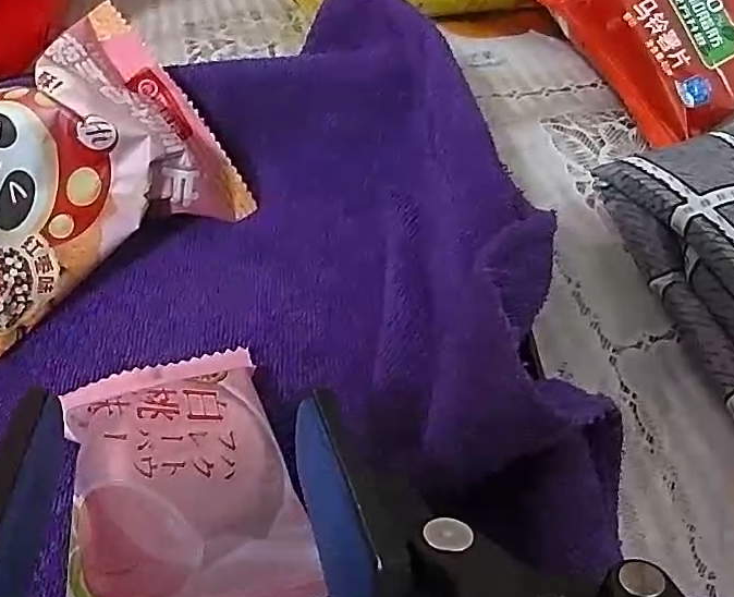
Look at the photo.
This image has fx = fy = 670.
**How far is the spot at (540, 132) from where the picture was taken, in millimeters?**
233

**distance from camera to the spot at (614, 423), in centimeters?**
12.1

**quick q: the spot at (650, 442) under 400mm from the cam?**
yes

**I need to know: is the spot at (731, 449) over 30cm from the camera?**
no

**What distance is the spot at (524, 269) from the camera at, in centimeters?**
14.1

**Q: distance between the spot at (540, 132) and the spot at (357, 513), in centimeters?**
18.2

